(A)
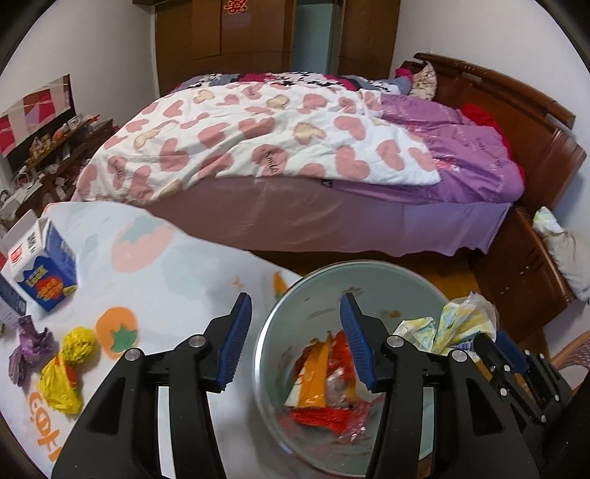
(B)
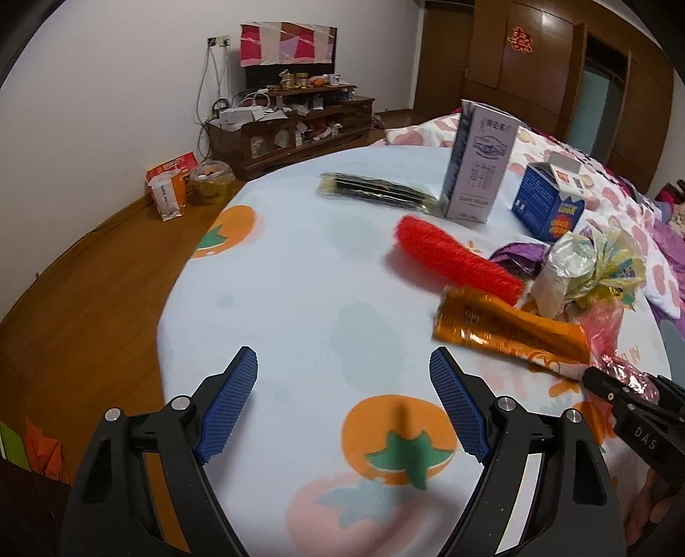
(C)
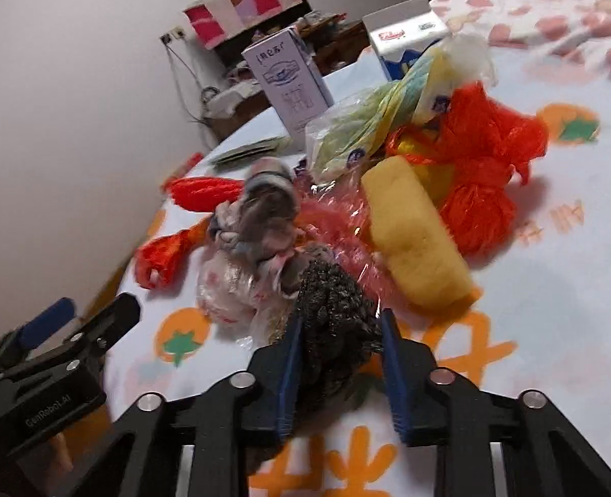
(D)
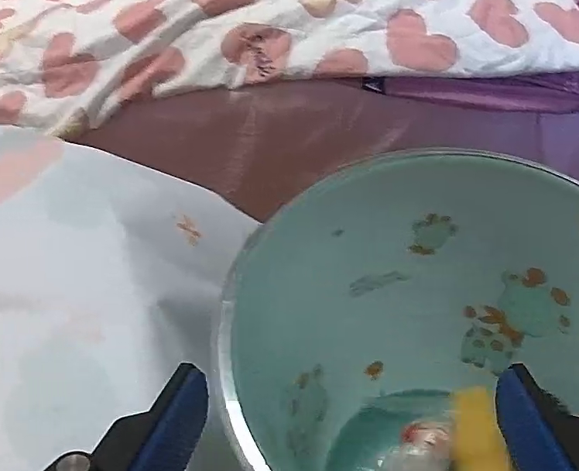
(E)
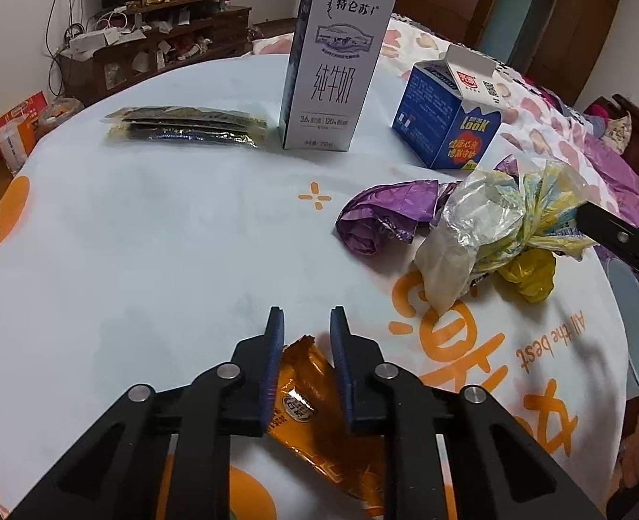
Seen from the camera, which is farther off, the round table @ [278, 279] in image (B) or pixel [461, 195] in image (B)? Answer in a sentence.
Comparing the round table @ [278, 279] in image (B) with pixel [461, 195] in image (B), the object at greater depth is pixel [461, 195] in image (B).

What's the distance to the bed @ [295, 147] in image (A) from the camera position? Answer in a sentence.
Measured from the camera, the bed @ [295, 147] in image (A) is 63.1cm away.

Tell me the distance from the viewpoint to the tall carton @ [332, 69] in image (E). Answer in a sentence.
The tall carton @ [332, 69] in image (E) is at a depth of 16.6cm.

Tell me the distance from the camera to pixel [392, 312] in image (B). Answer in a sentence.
Looking through the camera, pixel [392, 312] in image (B) is about 17.8cm away.

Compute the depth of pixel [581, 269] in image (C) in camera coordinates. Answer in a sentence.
Pixel [581, 269] in image (C) is at a depth of 10.8cm.

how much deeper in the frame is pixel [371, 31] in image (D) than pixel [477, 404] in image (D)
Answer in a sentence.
The additional distance from the camera to pixel [371, 31] in image (D), beyond pixel [477, 404] in image (D), is 35.7cm.

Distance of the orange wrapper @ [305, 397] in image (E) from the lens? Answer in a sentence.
Measured from the camera, the orange wrapper @ [305, 397] in image (E) is 10.4cm away.

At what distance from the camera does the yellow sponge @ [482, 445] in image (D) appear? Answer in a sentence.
The scene depth at the yellow sponge @ [482, 445] in image (D) is 27.6cm.

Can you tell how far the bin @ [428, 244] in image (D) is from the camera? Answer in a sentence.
The distance from the camera to the bin @ [428, 244] in image (D) comes out to 28.6cm.

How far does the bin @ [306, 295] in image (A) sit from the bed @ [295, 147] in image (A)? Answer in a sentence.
Measured point to point, the bed @ [295, 147] in image (A) and the bin @ [306, 295] in image (A) are 52.0cm apart.

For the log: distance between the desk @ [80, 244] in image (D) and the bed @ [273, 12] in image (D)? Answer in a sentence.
Measured in 3D, the distance from the desk @ [80, 244] in image (D) to the bed @ [273, 12] in image (D) is 58.2cm.

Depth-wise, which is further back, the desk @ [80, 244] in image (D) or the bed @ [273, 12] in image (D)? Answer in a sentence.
Between the desk @ [80, 244] in image (D) and the bed @ [273, 12] in image (D), the one lying at greater depth is the bed.

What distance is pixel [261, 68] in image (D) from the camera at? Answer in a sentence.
Pixel [261, 68] in image (D) lies at roughly 65.7cm from the camera.

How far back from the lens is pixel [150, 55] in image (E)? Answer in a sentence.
The range from the camera to pixel [150, 55] in image (E) is 118.3cm.

